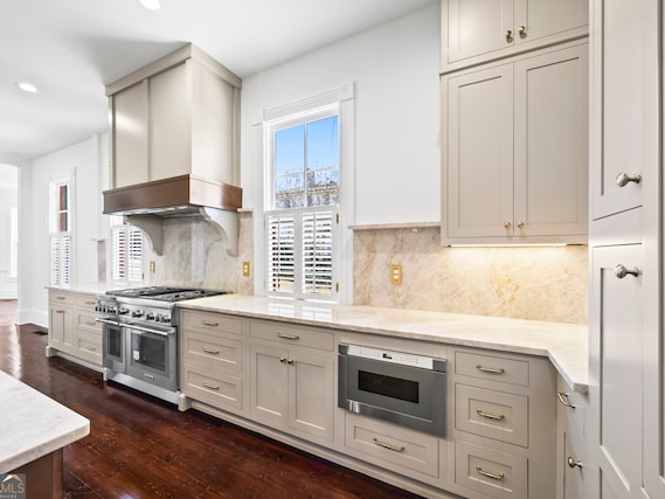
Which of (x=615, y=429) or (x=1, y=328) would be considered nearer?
(x=615, y=429)

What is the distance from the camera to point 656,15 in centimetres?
70

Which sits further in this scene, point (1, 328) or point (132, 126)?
point (1, 328)

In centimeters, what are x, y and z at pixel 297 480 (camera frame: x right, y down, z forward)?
(-21, 138, 195)

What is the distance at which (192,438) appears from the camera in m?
2.37

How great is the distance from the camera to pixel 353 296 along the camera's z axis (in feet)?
8.72

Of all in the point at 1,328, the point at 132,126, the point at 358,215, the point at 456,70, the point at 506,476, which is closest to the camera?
the point at 506,476

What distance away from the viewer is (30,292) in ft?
19.3

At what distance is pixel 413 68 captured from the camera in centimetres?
244

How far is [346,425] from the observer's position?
2.01 m

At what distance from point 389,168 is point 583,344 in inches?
63.4

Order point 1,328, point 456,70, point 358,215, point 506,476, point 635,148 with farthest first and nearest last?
point 1,328 → point 358,215 → point 456,70 → point 506,476 → point 635,148

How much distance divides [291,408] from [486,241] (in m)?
1.64

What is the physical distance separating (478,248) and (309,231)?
1358mm

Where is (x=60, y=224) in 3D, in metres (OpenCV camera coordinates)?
(-4.54, -0.41, 5.37)

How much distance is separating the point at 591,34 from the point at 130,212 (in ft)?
11.9

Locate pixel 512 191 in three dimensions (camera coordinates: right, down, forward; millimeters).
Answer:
(998, -325, 1852)

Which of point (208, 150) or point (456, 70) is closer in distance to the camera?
point (456, 70)

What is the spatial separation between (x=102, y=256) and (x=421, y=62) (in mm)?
4782

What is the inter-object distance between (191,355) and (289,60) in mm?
2741

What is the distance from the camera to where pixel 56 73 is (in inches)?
123

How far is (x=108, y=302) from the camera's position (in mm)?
3251

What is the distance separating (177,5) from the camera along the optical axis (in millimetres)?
2316
